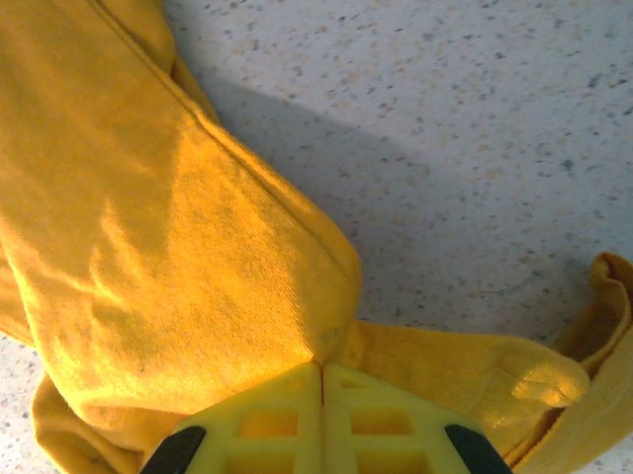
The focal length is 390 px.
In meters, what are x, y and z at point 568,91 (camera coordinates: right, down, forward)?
(0.092, -0.055, 0.142)

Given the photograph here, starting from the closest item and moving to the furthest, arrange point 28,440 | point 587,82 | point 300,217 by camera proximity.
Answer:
point 300,217 < point 587,82 < point 28,440

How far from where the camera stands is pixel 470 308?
0.482ft

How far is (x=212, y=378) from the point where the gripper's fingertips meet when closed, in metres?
0.04

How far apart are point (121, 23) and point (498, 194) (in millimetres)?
163

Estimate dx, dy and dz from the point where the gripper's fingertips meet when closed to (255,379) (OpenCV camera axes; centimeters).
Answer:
(-1.9, 0.5, 1.7)

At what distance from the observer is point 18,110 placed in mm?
145

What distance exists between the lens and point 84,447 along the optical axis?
146mm

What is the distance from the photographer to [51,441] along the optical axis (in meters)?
0.14

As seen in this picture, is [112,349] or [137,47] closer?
[112,349]

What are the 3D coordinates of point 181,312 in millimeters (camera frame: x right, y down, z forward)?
(-43, 23, 123)

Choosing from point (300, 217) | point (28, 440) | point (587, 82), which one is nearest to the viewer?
point (300, 217)

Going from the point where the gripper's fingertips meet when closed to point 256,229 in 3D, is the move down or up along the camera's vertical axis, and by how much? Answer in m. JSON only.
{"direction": "up", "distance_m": 0.038}

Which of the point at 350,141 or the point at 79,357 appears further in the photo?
the point at 350,141

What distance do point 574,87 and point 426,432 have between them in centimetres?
14.1

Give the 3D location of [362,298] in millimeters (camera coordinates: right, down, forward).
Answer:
(18, 23, 154)

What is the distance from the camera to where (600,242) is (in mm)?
139

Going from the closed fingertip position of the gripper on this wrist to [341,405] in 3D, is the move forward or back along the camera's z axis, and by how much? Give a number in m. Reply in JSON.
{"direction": "back", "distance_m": 0.023}

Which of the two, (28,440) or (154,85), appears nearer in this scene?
(154,85)

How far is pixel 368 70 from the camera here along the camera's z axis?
0.504 feet

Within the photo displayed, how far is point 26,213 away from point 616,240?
0.21 meters

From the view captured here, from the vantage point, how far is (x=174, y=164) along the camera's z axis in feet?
0.45

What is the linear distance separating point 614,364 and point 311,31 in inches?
6.34

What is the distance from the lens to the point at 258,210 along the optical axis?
0.400 ft

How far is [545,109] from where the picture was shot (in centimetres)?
14.3

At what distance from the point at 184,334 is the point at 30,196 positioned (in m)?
0.08

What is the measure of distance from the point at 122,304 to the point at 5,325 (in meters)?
0.09
